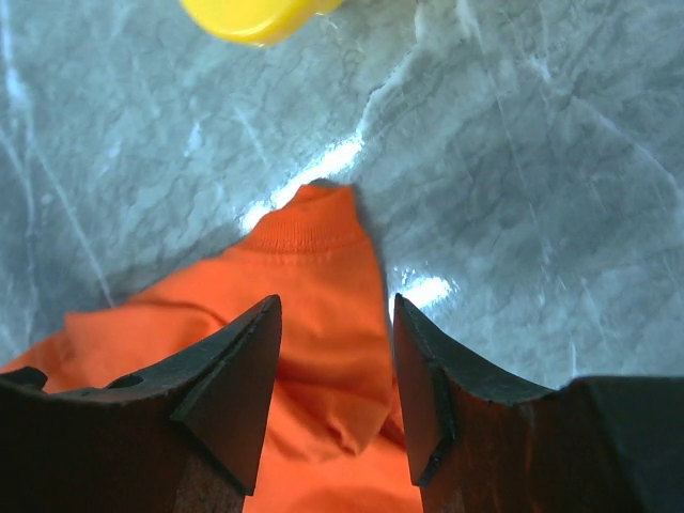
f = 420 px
Operator: How much more depth does point (361, 495) have than point (251, 90)?
Robot: Approx. 0.038 m.
Operator: Estimate the distance from the camera to point (436, 143).
Robot: Approx. 0.159 m.
Operator: Compare the depth of point (35, 352) and point (442, 177). Which is farther?
Robot: Point (35, 352).
